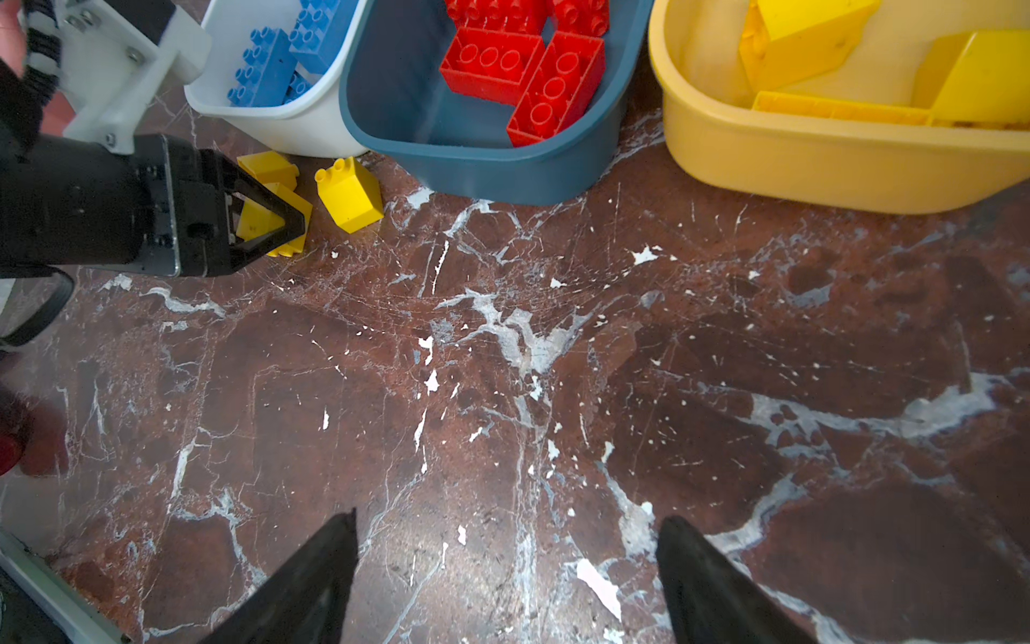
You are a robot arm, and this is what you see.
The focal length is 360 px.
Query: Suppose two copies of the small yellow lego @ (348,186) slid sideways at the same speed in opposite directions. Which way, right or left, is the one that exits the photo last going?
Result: right
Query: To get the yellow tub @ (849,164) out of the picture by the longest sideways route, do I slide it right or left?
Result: left
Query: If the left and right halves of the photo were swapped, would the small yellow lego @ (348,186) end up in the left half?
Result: no
